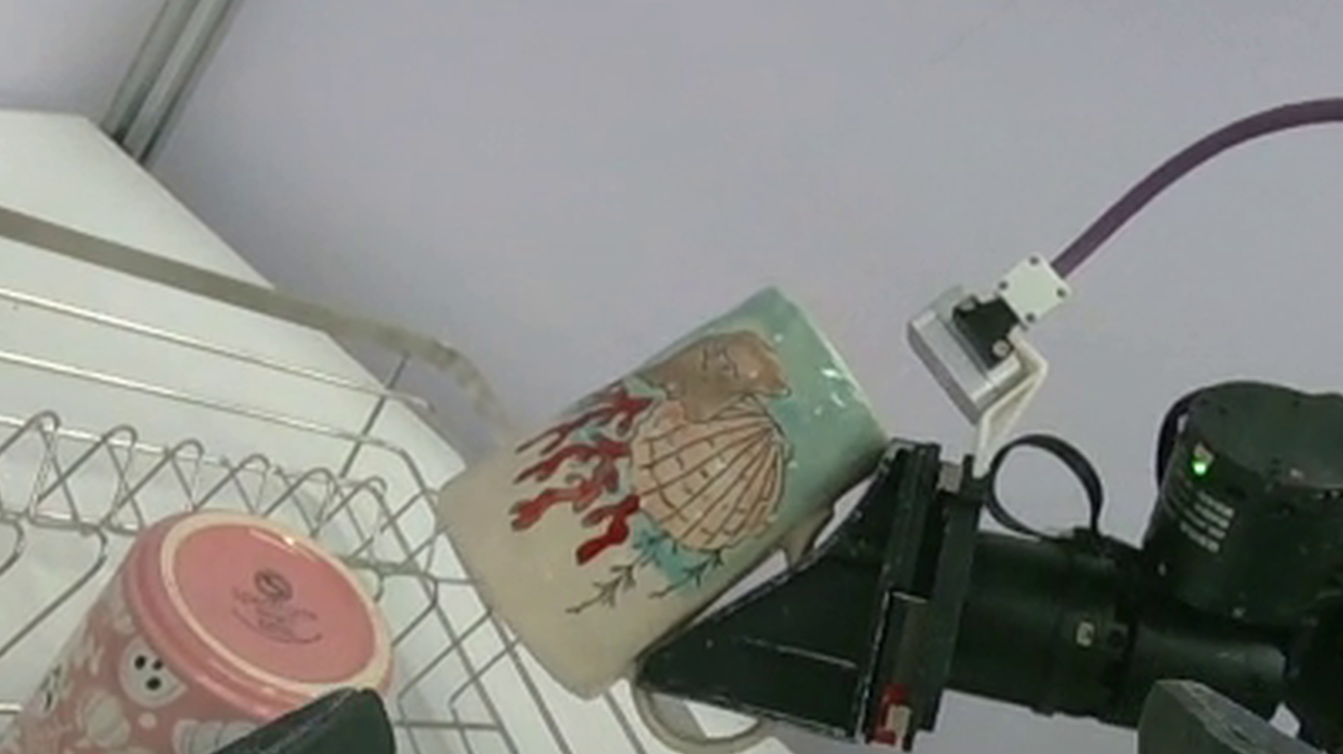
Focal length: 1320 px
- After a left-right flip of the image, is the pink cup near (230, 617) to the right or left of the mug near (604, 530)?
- right
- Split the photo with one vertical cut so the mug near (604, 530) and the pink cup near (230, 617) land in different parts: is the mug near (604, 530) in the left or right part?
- right
